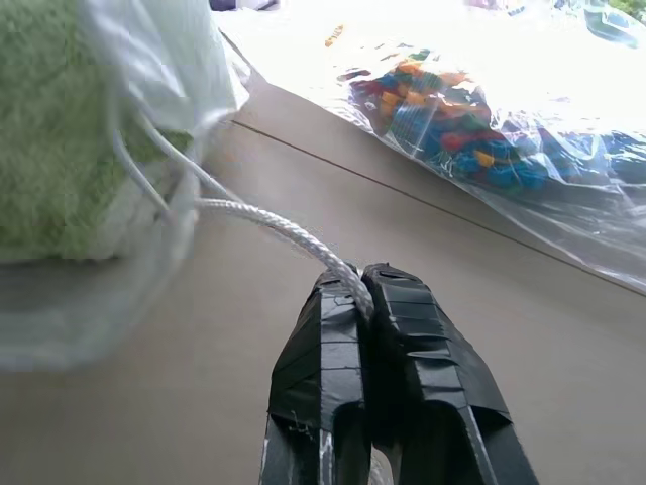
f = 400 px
[request] Which is at less depth: the point at (x=219, y=291) or the point at (x=396, y=321)? Use a full sentence.
[reply] The point at (x=219, y=291) and the point at (x=396, y=321) differ in depth, and the closer of them is the point at (x=396, y=321).
[request] Is the point at (x=272, y=149) farther from the camera than the point at (x=411, y=313)?
[reply] Yes.
[request] How do the point at (x=315, y=111) and the point at (x=598, y=227) compare, which is closer to the camera? Use a full sentence.
[reply] Looking at the point at (x=315, y=111) and the point at (x=598, y=227), what sits nearer the lens is the point at (x=598, y=227).
[request] the depth at the point at (x=309, y=189)? (Unit: centimetres) Use a full sentence.
[reply] The distance between the lens and the point at (x=309, y=189) is 23.3 centimeters.
[request] From the point at (x=219, y=291), how far is the point at (x=411, y=313)? (Unit: centimetres) Use a full sentence.
[reply] Between the point at (x=219, y=291) and the point at (x=411, y=313), the distance is 12.0 centimeters.
